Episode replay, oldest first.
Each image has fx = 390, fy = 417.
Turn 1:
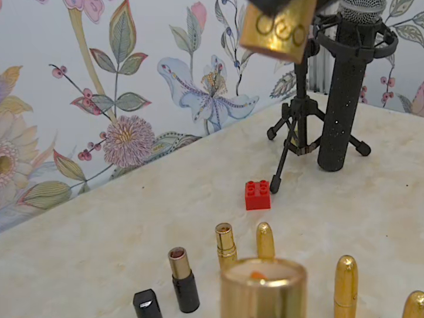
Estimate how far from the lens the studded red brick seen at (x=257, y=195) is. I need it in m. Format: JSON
{"value_m": 0.500}

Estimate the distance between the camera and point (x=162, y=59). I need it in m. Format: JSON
{"value_m": 0.683}

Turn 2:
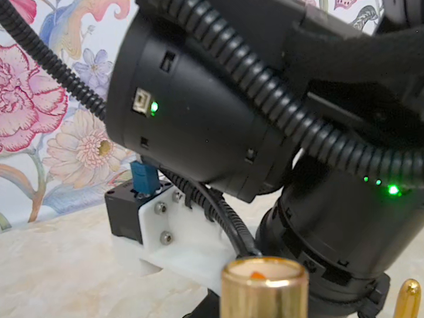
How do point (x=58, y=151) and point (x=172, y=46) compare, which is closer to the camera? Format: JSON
{"value": "point (x=172, y=46)"}

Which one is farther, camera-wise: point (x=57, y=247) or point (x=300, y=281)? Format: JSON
{"value": "point (x=57, y=247)"}

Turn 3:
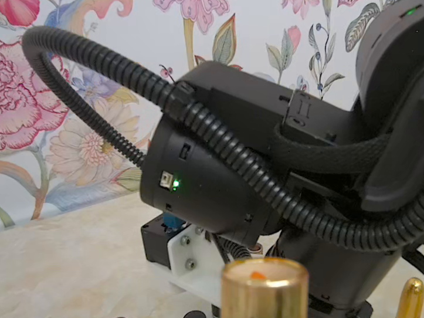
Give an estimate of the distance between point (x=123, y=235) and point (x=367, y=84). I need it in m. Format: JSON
{"value_m": 0.450}

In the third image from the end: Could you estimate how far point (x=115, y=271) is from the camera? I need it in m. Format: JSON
{"value_m": 0.446}

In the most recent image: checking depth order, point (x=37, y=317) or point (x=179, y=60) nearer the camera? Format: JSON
{"value": "point (x=37, y=317)"}

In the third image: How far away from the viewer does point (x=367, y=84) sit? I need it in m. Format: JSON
{"value_m": 0.126}

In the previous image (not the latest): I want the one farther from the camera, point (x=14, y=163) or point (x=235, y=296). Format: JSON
{"value": "point (x=14, y=163)"}

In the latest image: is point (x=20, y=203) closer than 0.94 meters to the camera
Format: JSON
{"value": true}

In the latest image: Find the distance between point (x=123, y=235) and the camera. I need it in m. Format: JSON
{"value_m": 0.528}

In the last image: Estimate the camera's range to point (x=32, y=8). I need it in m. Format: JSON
{"value_m": 0.543}

